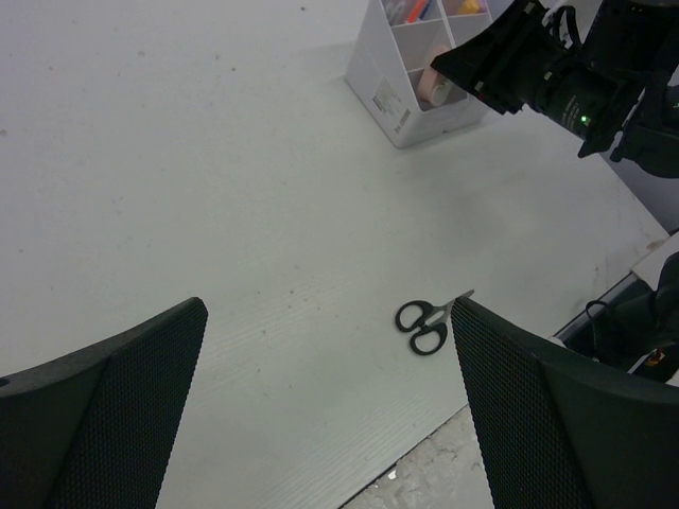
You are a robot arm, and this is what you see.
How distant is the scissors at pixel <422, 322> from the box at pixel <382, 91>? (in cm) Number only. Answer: 29.9
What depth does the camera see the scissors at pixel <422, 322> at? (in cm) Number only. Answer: 44.5
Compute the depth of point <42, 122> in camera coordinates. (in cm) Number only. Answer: 41.6
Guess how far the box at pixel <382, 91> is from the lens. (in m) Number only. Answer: 0.531
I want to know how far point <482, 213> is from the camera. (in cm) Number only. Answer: 55.3
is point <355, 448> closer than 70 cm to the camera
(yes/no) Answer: Yes
